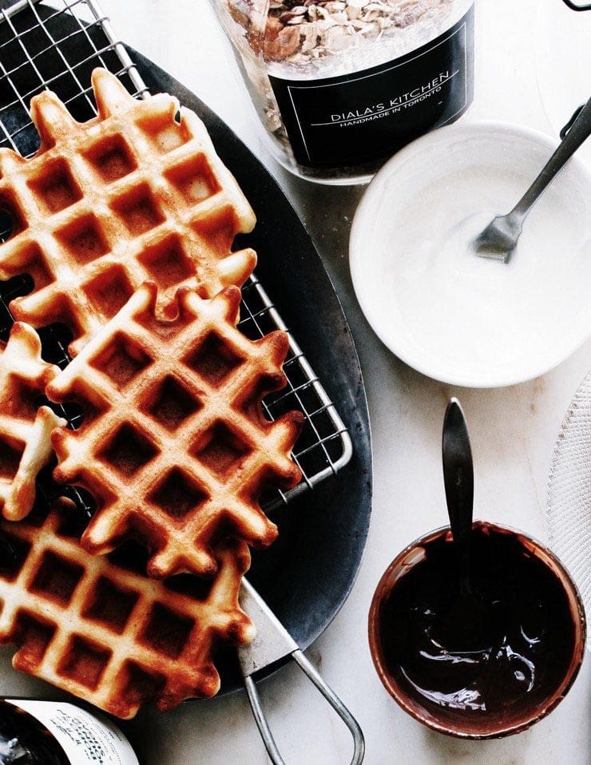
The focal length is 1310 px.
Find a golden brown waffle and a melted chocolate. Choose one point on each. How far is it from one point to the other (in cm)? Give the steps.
Golden brown waffle: pixel (176, 430), depth ~ 54.6 cm
Melted chocolate: pixel (477, 629), depth ~ 57.0 cm
Gap in the image plane ~ 15.6 cm
Depth gap = 57.0 - 54.6 = 2.4 cm
Total distance = sqrt(gap in the image plane**2 + depth gap**2) = sqrt(15.6**2 + 2.4**2) = 15.8 cm
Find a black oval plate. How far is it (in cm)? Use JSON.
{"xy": [331, 352], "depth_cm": 61.1}
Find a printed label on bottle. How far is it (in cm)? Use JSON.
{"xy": [379, 103], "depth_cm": 55.9}
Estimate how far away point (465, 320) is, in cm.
61.5
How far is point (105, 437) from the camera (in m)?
0.54
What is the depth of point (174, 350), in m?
0.54
